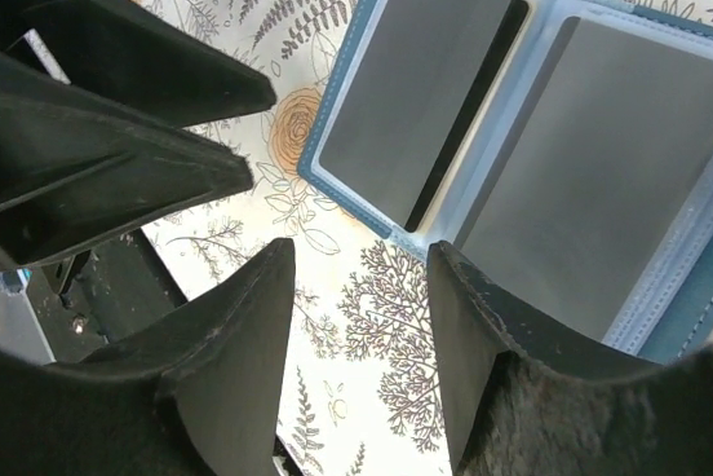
<question>How far sideways must you move the gripper to be aligned with the blue card holder at (671,311), in inches? A rough figure will do.</question>
<answer>Right by 3in.</answer>
<question>Estimate the camera's range to the dark grey card at (633,104). [inches] A rough figure will do.</question>
<answer>6in.</answer>
<question>The blue card holder at (671,311) is how far from the camera, in inches? A rough figure will do.</question>
<answer>6in.</answer>
<question>Compared with the jaws, is the dark grey card at (633,104) on the left or the right?</question>
<answer>Right.</answer>
